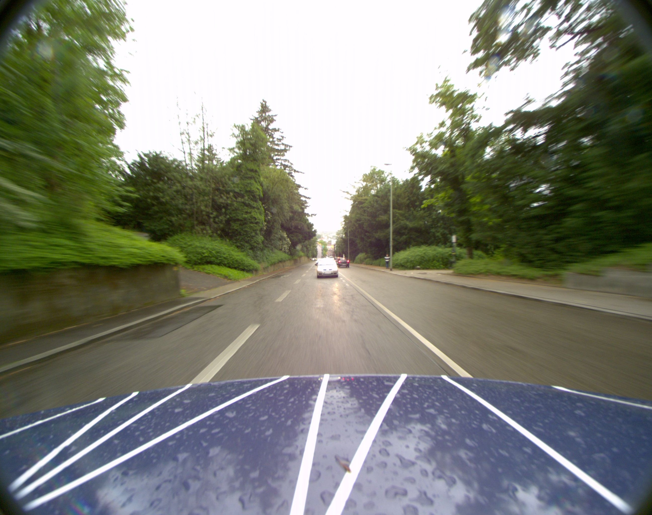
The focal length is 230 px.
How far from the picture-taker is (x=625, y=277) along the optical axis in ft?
20.6

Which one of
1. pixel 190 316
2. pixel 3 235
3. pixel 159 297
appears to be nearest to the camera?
pixel 3 235

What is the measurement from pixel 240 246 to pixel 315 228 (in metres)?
27.8

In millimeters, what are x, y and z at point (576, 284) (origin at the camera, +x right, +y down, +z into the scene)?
(8145, 793, 7474)

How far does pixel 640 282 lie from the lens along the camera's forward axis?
5980 mm

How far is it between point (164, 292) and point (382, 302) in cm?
827

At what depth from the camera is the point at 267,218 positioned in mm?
24939

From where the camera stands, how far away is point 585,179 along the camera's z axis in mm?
7363

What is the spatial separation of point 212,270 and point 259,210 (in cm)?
771

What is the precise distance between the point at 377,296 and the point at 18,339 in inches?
374

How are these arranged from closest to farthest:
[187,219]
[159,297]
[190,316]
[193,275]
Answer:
1. [190,316]
2. [159,297]
3. [193,275]
4. [187,219]

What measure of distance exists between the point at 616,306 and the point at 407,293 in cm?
555

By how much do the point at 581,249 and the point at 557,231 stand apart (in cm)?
99

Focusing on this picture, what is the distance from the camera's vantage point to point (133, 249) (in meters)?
7.80

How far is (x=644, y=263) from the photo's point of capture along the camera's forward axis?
600 centimetres

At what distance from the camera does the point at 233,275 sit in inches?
659

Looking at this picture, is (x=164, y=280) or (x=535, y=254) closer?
(x=164, y=280)

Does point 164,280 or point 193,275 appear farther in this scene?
point 193,275

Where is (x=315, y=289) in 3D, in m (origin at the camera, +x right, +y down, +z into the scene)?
(-0.64, 1.56, 12.06)

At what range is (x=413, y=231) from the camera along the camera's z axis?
25975mm

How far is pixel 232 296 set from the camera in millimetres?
11353

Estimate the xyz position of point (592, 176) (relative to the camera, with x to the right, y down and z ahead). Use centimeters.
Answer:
(798, -251, 691)

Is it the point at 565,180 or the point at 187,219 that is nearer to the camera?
the point at 565,180
